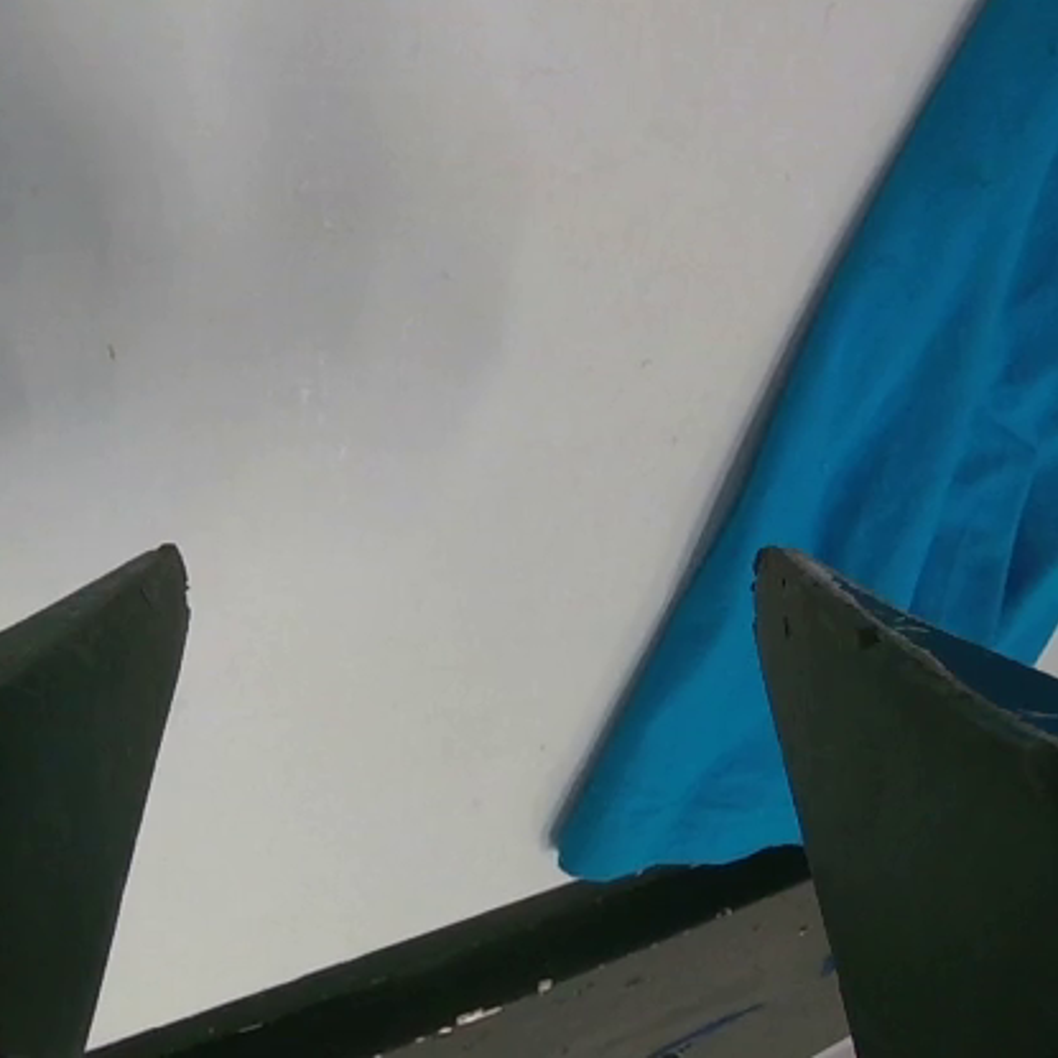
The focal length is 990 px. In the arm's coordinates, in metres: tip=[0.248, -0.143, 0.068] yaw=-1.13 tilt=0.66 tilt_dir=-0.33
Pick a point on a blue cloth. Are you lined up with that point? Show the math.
Blue cloth: at (990, 427)
Going straight down, the gripper lands at: (322, 423)
Error right in the image ≈ 0.200 m
Error up in the image ≈ -0.039 m
Image right, in the arm's axes = (cos(yaw), sin(yaw)) = (cos(-1.13), sin(-1.13)) = (0.427, -0.904)
Image up, in the arm's axes = (-sin(yaw), cos(yaw)) = (0.904, 0.427)
Move = error right × image right + error up × image up = 0.200 × (0.427, -0.904) + (-0.039) × (0.904, 0.427) = (0.050, -0.197) m
Target = tip + move = (0.248, -0.143) + (0.050, -0.197) = (0.298, -0.340) m
Length of the move = √(0.050² + (-0.197)²) = 0.203 m
Lined up (within 0.02 m)? 0.203 ≥ 0.02, so no
